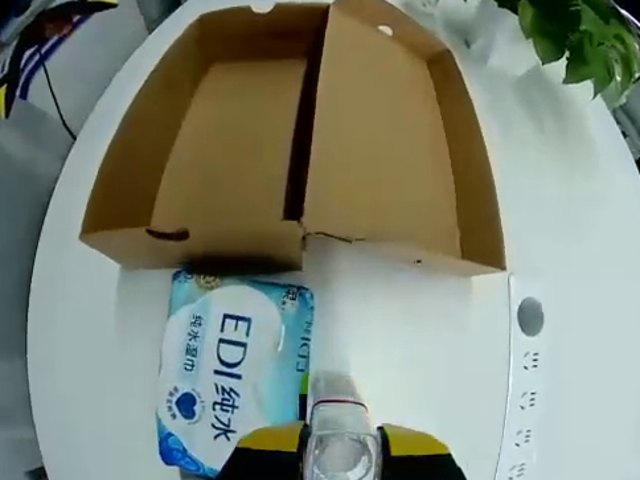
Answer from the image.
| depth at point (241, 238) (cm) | 15 |
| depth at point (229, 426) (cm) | 12 |
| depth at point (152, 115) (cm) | 21 |
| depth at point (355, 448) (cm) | 8 |
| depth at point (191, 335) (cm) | 14 |
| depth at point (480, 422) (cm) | 18 |
